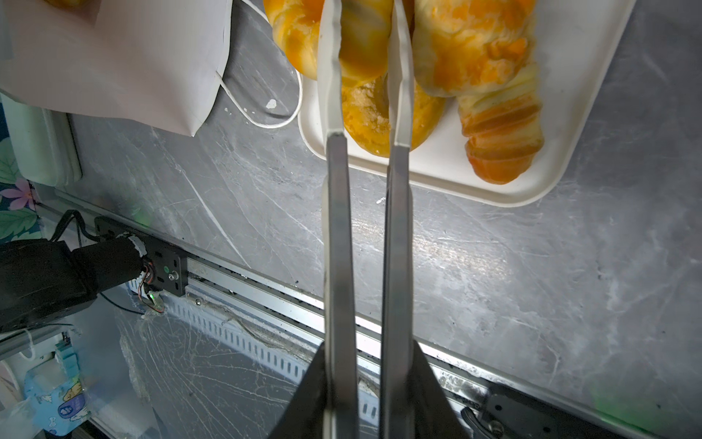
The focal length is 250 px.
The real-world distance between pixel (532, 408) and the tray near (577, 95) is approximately 25 cm.
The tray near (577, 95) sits 17 cm from the camera.
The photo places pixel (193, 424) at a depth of 45 cm.
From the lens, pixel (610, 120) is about 17 cm away.
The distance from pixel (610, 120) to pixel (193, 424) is 70 cm.
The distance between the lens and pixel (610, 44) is 16 cm.
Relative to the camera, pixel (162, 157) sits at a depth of 33 cm.
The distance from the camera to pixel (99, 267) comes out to 32 cm.
